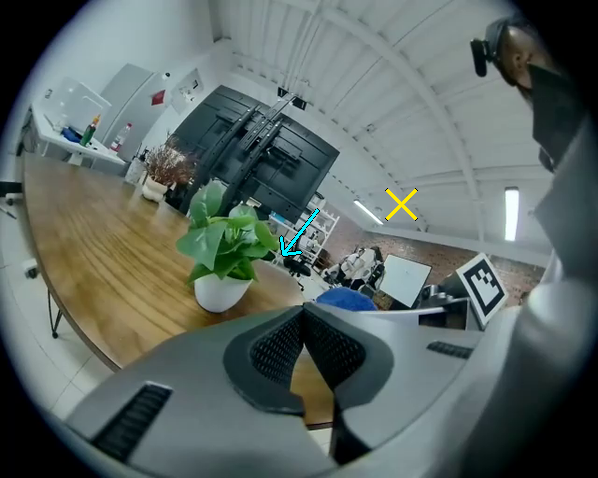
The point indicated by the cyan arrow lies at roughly 3.2 metres from the camera.
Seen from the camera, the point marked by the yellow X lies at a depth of 3.0 metres.
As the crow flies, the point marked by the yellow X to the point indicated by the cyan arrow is 3.1 metres.
